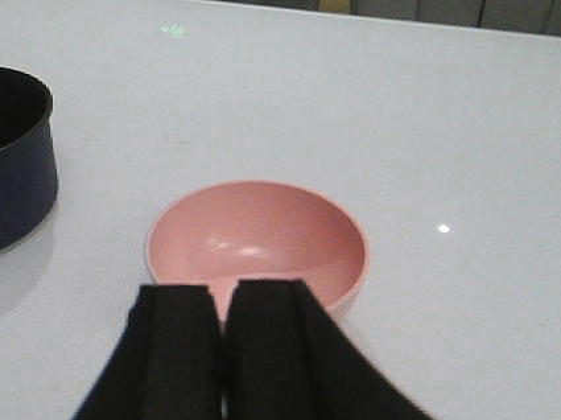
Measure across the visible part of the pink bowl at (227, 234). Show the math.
Actual size ~ 13.1 cm
Edge pixels: (147, 251), (367, 249)
Size in the image = sqrt((367 - 147)**2 + (251 - 249)**2) = 220 px
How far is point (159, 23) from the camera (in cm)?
87.9
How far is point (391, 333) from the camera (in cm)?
40.4
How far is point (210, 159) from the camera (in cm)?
58.2
